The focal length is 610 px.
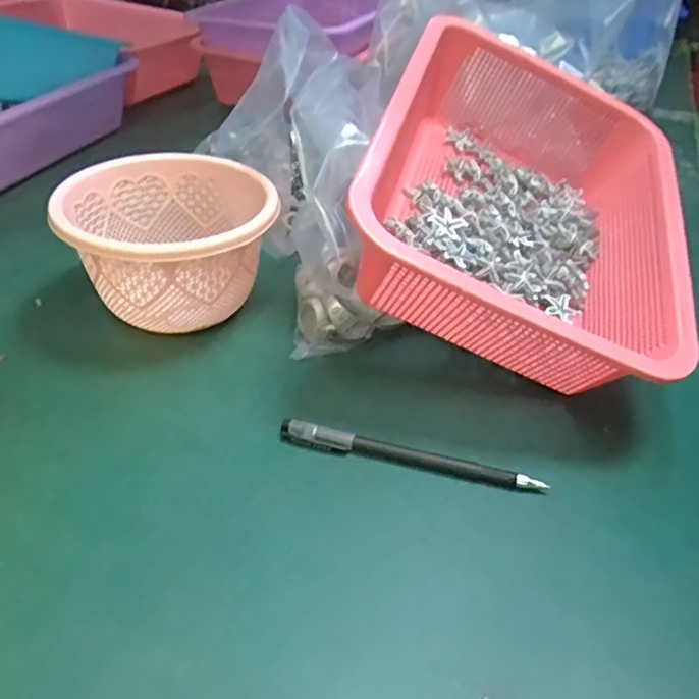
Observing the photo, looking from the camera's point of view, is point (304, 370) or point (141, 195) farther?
point (141, 195)

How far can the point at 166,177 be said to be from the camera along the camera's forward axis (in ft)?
1.551

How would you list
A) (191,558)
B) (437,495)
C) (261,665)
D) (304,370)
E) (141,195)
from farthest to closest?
(141,195)
(304,370)
(437,495)
(191,558)
(261,665)

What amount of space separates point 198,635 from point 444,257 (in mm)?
283

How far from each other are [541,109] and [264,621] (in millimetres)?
446

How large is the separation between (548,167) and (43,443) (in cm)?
45.6

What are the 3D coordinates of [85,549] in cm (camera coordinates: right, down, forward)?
(-13.1, 9.9, 30.3)

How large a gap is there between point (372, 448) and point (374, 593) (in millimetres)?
85

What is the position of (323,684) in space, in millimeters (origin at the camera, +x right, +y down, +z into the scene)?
(-11, 143, 261)

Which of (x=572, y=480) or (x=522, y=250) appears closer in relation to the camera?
(x=572, y=480)

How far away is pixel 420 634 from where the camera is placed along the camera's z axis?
28.1cm

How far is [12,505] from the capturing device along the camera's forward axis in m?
0.320

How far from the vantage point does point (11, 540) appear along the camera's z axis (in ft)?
0.998

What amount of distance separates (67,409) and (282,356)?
14.0 cm

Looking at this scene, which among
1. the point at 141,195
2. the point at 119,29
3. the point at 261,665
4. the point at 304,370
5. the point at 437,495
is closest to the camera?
the point at 261,665

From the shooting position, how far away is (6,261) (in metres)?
0.497

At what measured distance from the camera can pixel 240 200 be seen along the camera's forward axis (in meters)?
0.463

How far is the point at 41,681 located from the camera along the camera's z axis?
253 millimetres

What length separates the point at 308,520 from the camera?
32.4cm

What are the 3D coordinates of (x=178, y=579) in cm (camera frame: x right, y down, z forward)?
(-8.2, 11.1, 29.4)

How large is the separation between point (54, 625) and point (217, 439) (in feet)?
0.409

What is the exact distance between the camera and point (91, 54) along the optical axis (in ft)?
2.211
